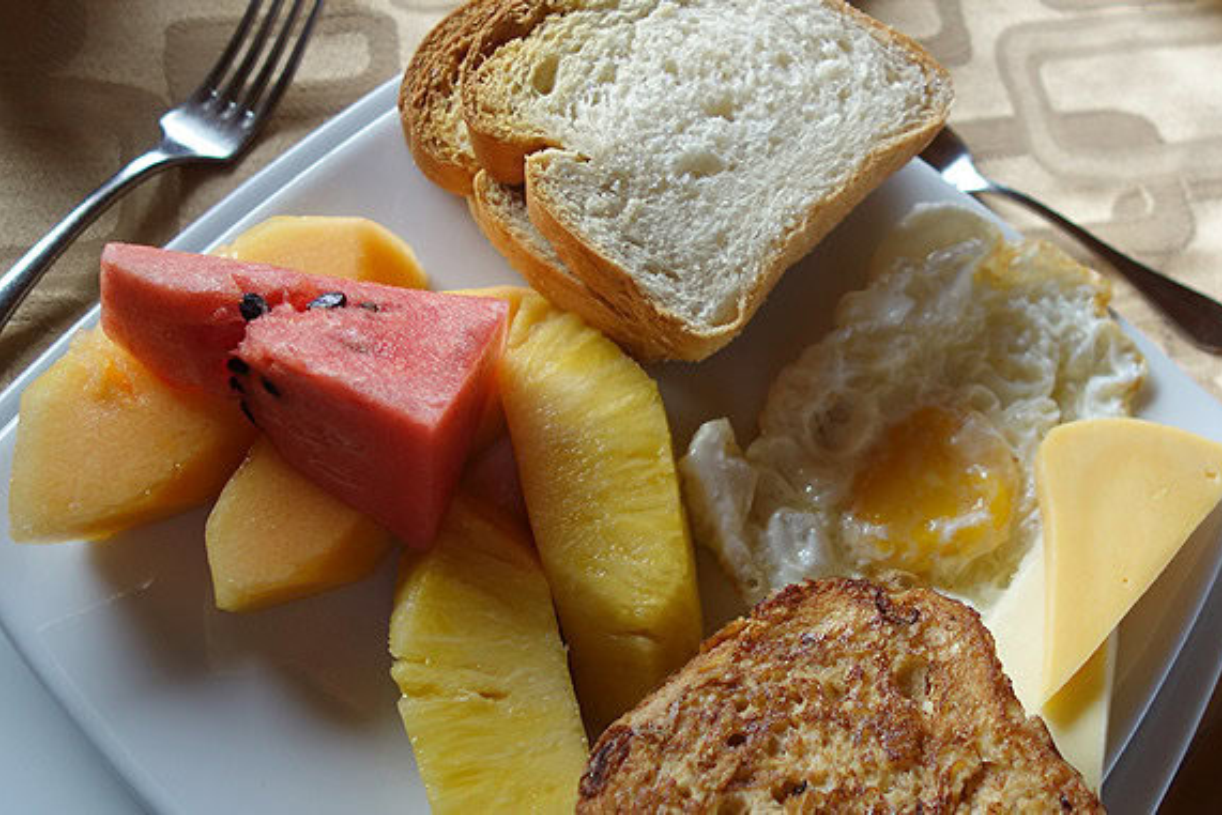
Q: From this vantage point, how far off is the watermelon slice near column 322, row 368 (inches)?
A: 14.1 in
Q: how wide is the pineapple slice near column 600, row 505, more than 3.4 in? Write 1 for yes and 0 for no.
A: 0
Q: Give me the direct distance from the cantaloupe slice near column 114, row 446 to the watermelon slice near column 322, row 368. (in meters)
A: 0.053 m
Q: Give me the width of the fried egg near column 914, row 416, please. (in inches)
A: 3.2 in
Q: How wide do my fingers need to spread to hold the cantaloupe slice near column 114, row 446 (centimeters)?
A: 4.5 cm
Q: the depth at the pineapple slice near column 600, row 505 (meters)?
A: 0.380 m
